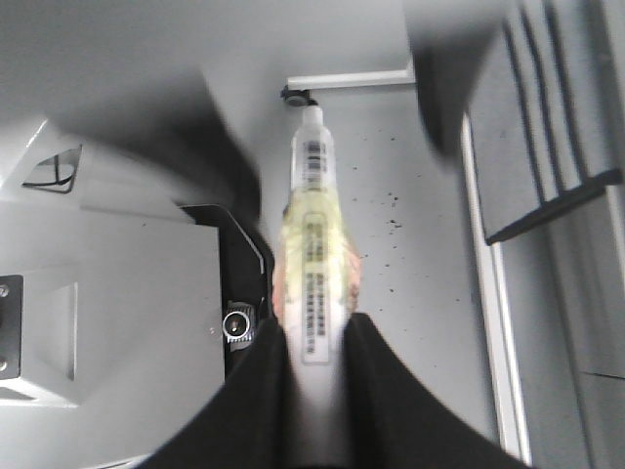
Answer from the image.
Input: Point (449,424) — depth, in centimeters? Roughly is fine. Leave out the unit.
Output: 7
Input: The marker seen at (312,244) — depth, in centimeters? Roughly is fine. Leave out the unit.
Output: 12
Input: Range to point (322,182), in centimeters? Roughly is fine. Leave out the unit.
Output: 14
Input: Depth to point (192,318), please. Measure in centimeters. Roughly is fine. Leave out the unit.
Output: 78
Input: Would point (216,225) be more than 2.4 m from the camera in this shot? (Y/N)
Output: N
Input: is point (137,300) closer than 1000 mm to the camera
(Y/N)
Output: Y
